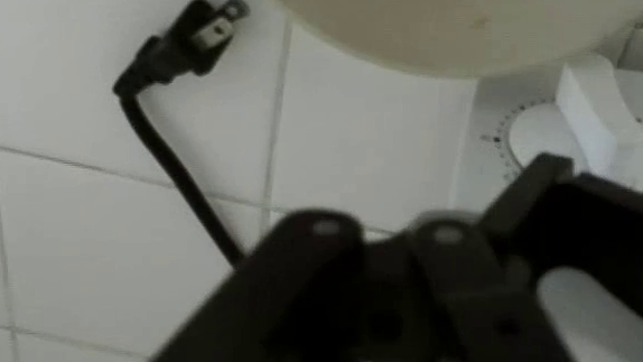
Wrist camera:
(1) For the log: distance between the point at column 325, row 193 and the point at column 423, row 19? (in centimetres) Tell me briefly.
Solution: Somewhere around 11.9 cm.
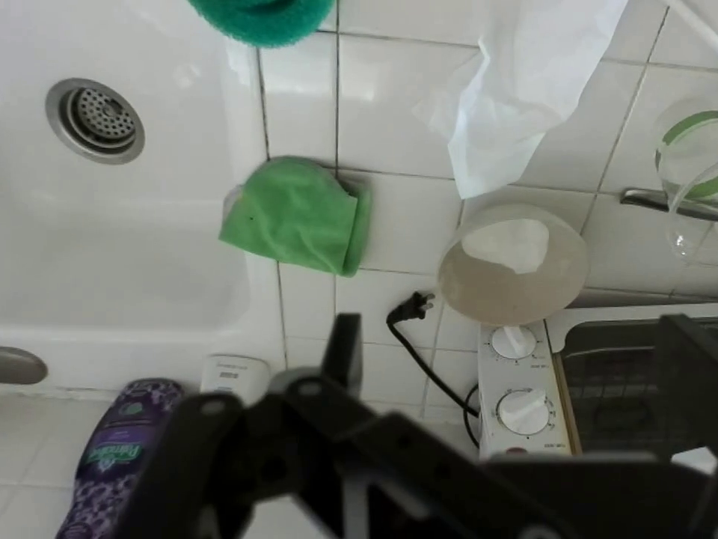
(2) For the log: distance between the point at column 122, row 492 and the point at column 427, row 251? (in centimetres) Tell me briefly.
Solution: Somewhere around 39.8 cm.
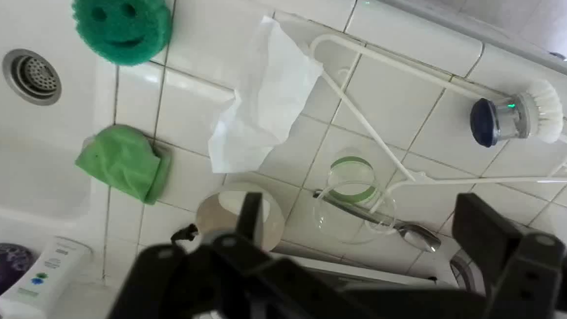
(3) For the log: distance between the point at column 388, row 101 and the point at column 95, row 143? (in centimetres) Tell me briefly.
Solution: Somewhere around 41.0 cm.
